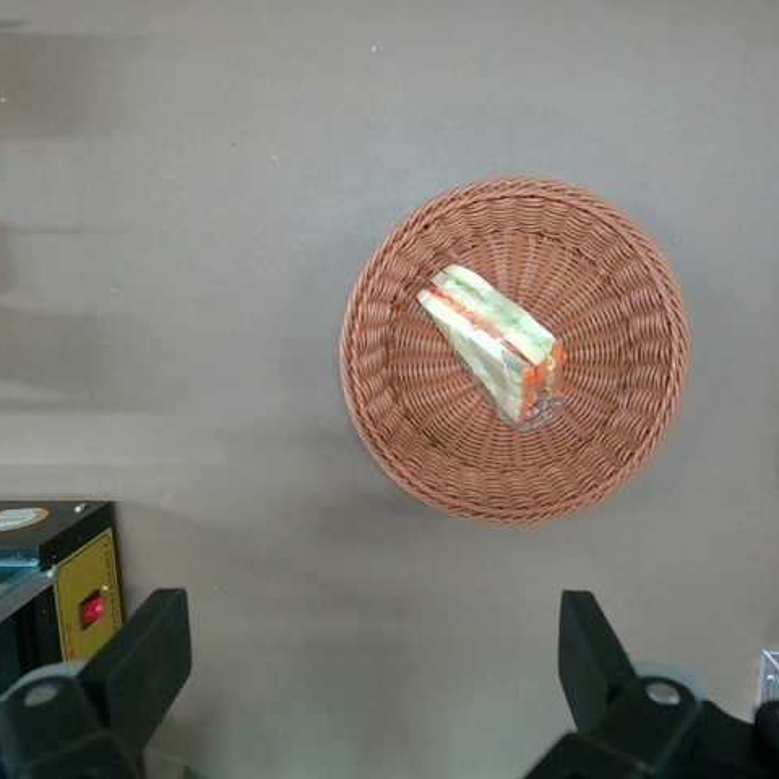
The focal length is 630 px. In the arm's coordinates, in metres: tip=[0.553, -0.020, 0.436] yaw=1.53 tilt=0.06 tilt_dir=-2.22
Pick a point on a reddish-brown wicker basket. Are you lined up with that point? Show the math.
Reddish-brown wicker basket: at (615, 422)
Going straight down, the gripper lands at: (432, 393)
Gap right in the picture ≈ 0.167 m
Gap up in the picture ≈ -0.027 m
Picture right, in the arm's axes = (cos(yaw), sin(yaw)) = (cos(1.53), sin(1.53)) = (0.041, 0.999)
Picture up, in the arm's axes = (-sin(yaw), cos(yaw)) = (-0.999, 0.041)
Move = gap right × picture right + gap up × picture up = 0.167 × (0.041, 0.999) + (-0.027) × (-0.999, 0.041) = (0.034, 0.166) m
Target = tip + move = (0.553, -0.020) + (0.034, 0.166) = (0.587, 0.146) m
Distance to move = √(0.034² + 0.166²) = 0.169 m
Lined up (within 0.02 m)? 0.169 ≥ 0.02, so no
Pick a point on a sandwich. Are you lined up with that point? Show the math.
Sandwich: at (490, 338)
Going straight down, the gripper lands at: (432, 393)
Gap right in the picture ≈ 0.049 m
Gap up in the picture ≈ 0.054 m
Picture right, in the arm's axes = (cos(yaw), sin(yaw)) = (cos(1.53), sin(1.53)) = (0.041, 0.999)
Picture up, in the arm's axes = (-sin(yaw), cos(yaw)) = (-0.999, 0.041)
Move = gap right × picture right + gap up × picture up = 0.049 × (0.041, 0.999) + 0.054 × (-0.999, 0.041) = (-0.052, 0.051) m
Target = tip + move = (0.553, -0.020) + (-0.052, 0.051) = (0.501, 0.031) m
Distance to move = √((-0.052)² + 0.051²) = 0.073 m
Lined up (within 0.02 m)? 0.073 ≥ 0.02, so no
